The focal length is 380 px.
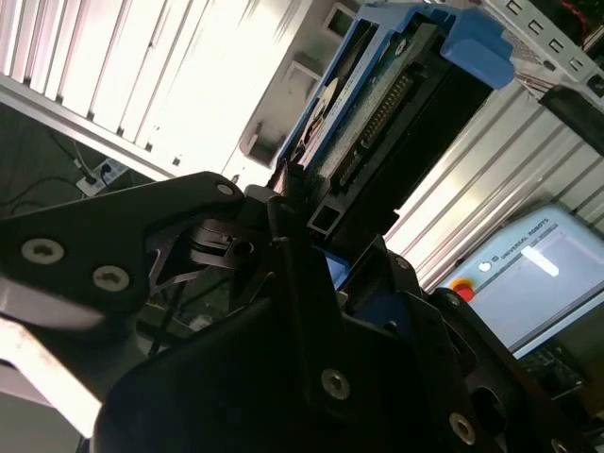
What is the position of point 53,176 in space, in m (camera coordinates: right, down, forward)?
(-0.967, -0.187, 1.453)

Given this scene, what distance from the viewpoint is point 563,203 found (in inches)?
20.92

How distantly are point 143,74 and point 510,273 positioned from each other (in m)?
0.575

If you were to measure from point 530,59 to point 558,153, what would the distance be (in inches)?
9.47

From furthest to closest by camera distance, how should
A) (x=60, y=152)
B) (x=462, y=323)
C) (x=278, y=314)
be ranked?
(x=60, y=152) → (x=462, y=323) → (x=278, y=314)

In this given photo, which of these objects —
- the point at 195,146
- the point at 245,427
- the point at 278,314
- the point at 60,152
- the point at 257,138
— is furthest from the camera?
the point at 60,152

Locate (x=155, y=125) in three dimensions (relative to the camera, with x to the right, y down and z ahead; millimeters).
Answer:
(-190, -130, 489)

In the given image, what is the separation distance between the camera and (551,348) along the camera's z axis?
5.821 feet

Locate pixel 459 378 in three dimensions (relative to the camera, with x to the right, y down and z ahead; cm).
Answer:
(3.5, 3.4, 8.1)

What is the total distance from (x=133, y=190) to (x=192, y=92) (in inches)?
16.35

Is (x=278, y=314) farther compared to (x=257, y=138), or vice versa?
(x=257, y=138)

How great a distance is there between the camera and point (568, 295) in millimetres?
579

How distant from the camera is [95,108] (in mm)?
476

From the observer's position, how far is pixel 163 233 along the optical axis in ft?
0.289

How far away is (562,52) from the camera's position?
0.269 meters

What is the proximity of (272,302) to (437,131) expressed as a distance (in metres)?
0.066

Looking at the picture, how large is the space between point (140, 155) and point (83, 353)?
19.39 inches

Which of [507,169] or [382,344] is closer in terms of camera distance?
[382,344]

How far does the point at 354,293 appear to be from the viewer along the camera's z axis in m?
0.126

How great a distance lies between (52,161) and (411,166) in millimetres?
1651

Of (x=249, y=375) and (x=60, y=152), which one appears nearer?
(x=249, y=375)

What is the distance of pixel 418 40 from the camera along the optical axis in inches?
4.15

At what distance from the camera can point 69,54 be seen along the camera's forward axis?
443mm
